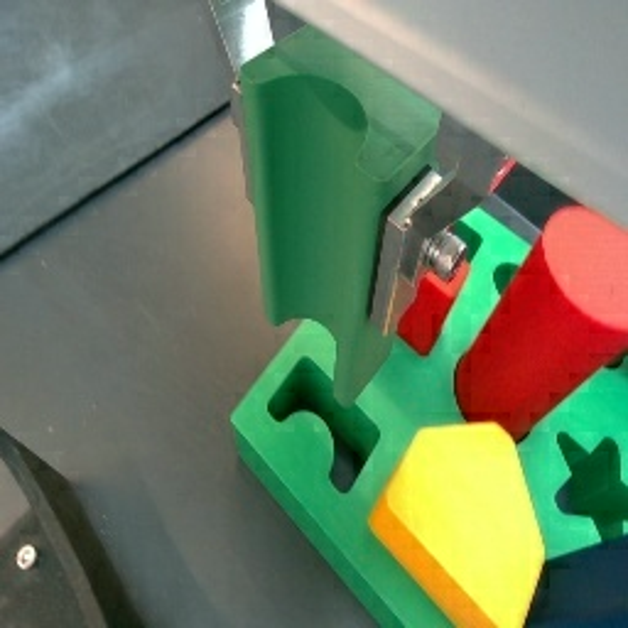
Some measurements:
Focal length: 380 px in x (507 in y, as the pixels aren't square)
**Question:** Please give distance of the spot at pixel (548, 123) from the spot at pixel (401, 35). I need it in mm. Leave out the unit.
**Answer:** 29

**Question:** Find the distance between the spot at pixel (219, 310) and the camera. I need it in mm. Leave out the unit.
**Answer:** 320

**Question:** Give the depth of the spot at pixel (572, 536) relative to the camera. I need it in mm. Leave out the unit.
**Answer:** 211

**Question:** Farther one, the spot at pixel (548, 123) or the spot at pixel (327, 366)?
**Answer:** spot at pixel (327, 366)

